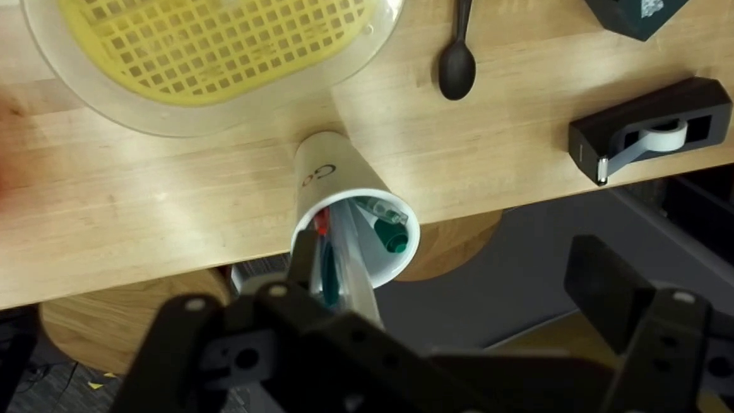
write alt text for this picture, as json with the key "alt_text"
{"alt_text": "a view past black gripper parts of a tipped white cup holding several items at the edge of a wooden table, with a black spoon and a tape dispenser nearby"}
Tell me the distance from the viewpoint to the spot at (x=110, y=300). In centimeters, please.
approx. 82.3 centimetres
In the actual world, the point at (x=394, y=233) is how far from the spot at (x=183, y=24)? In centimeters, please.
approx. 21.2 centimetres
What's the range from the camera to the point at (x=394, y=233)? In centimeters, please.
approx. 30.6 centimetres
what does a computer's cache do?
it keeps recently or often used data somewhere quick to reach so the computer can get it faster.
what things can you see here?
a wooden table with a yellow grid-patterned item in a clear container, a black spoon, a tape dispenser, a dark box-like object and a white cup with things in it, plus round wooden stool tops below and black gripper parts up close.
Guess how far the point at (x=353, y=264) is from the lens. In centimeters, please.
approx. 26.0 centimetres
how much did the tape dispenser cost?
can't tell from the photo
